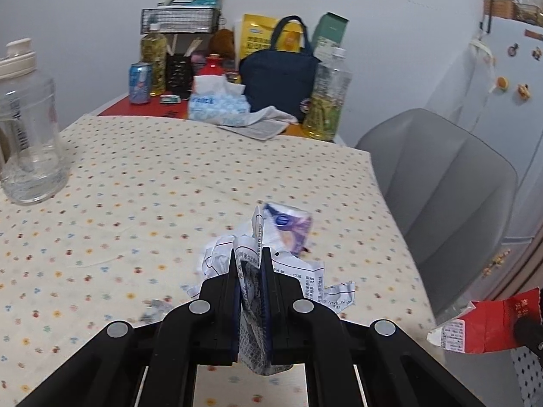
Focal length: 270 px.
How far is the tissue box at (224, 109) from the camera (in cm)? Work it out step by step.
Actual span ≈ 13.8 cm
Endpoints: (188, 108), (249, 111)
Span in the image = √((249 − 188)² + (111 − 108)²) = 61 px
Distance from the camera = focal length × actual span ÷ span in the image = 270 × 13.8 ÷ 61 = 61.1 cm
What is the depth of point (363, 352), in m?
0.061
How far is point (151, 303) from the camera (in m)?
0.222
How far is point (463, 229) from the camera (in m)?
0.450
